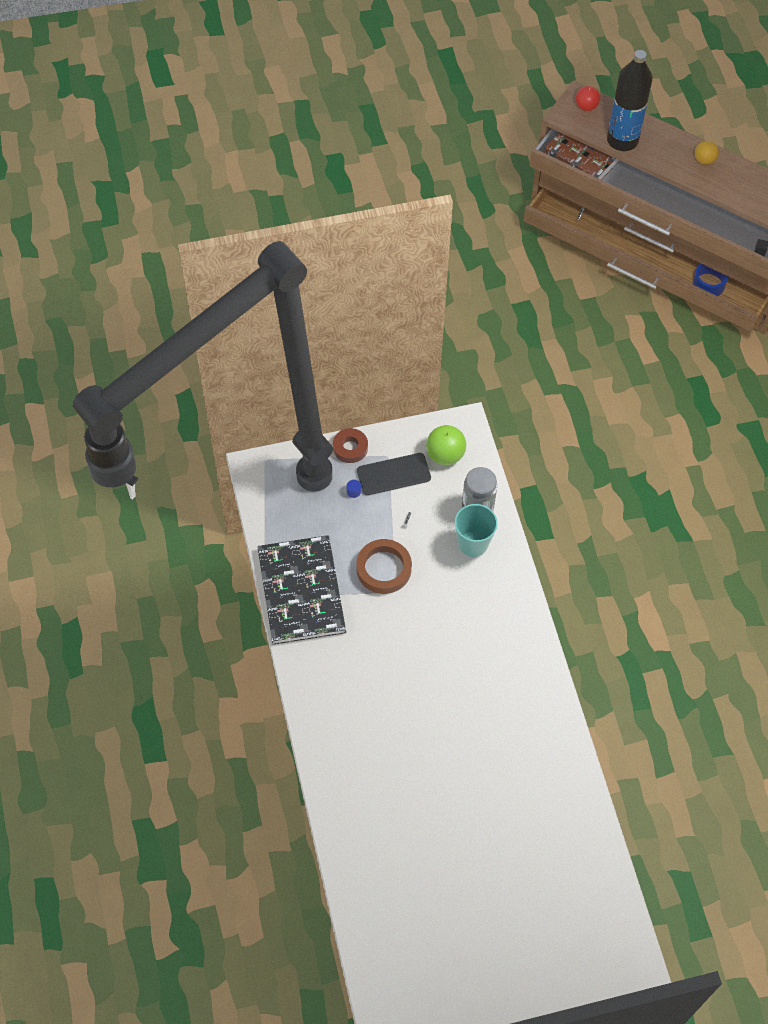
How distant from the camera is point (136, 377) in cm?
241.2

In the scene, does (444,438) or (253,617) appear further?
(253,617)

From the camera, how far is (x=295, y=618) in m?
2.91

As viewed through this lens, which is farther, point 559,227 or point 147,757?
point 559,227

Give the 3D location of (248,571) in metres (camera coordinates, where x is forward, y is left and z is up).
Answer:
(4.008, 0.355, -0.156)

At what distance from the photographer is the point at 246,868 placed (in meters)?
3.62

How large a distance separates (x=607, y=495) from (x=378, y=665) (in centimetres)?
142.9

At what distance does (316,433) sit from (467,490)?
314mm

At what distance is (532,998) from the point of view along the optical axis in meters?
2.59

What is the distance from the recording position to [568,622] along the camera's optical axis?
394.5 cm

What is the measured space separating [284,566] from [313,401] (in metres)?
0.35

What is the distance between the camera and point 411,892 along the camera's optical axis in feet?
8.77

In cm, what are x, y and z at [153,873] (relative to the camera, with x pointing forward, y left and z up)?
(361.6, 54.5, -85.4)

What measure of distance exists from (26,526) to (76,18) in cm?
188.4

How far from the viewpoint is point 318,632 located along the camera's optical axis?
2898mm

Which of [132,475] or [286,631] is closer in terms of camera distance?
[132,475]

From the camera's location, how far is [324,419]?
368.3 centimetres
